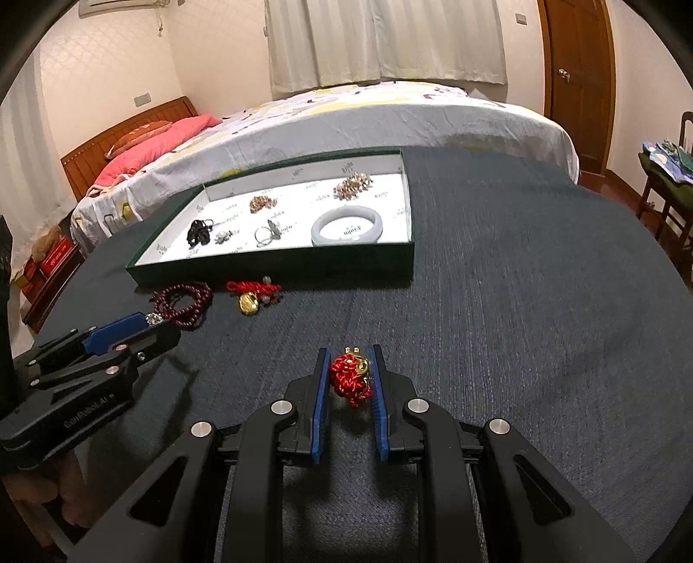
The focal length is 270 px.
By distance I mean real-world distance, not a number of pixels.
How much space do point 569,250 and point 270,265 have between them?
27.6 cm

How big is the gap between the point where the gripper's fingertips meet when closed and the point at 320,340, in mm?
50

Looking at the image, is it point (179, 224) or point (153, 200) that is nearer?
point (179, 224)

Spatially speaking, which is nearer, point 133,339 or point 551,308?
point 133,339

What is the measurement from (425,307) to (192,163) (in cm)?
73.8

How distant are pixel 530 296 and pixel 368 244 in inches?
5.05

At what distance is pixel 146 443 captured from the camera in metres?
0.128

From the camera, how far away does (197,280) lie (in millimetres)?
230

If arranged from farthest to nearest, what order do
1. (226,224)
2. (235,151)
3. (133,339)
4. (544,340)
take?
1. (235,151)
2. (226,224)
3. (544,340)
4. (133,339)

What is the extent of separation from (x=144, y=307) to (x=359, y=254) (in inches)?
9.74

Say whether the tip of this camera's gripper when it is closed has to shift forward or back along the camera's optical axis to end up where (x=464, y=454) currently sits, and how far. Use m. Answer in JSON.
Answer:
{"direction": "back", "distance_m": 0.070}

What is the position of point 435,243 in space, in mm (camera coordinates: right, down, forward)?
(76, -42, 223)

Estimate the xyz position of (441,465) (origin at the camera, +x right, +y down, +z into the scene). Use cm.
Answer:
(2.2, 4.2, 5.1)

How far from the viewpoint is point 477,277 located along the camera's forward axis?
18.8 cm

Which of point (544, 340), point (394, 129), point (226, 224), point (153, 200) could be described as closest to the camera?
point (544, 340)

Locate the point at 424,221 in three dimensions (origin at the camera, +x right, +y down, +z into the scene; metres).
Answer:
(0.073, -0.067, 0.249)

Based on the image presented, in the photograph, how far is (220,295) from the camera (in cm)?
22.3

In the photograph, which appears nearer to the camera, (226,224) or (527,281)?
(527,281)

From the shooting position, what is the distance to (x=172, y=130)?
1.089 m

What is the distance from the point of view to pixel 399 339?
0.539 ft

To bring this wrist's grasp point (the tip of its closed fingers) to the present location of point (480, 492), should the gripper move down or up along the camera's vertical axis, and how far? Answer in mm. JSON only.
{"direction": "down", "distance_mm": 19}

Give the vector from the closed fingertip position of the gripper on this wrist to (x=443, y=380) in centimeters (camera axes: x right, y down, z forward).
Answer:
(5.2, 1.5, 1.0)

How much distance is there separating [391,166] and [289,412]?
335 mm

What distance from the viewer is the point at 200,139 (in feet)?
2.985

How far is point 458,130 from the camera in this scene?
442 mm

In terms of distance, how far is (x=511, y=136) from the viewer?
41.7 centimetres
